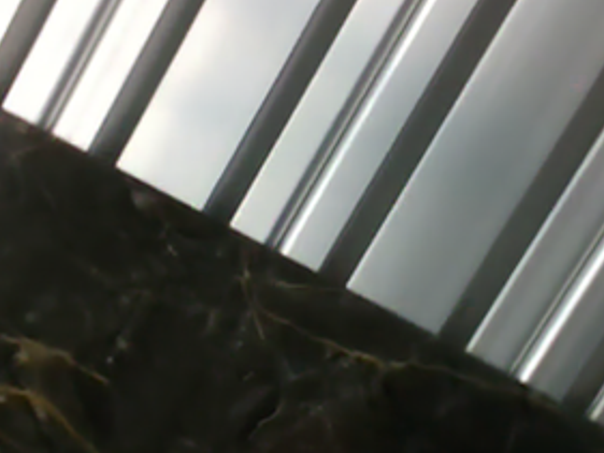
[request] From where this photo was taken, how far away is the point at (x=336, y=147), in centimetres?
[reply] 28.6cm
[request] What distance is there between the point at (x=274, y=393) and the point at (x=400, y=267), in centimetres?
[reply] 5.4cm
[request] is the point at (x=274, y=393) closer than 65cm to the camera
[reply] Yes
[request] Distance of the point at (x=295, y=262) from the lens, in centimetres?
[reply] 28.9cm
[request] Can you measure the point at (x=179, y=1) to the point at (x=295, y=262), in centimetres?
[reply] 8.5cm
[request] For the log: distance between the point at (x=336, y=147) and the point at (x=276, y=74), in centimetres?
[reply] 2.8cm
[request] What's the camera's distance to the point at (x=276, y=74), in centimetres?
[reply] 28.8cm
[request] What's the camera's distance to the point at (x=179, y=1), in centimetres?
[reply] 29.1cm
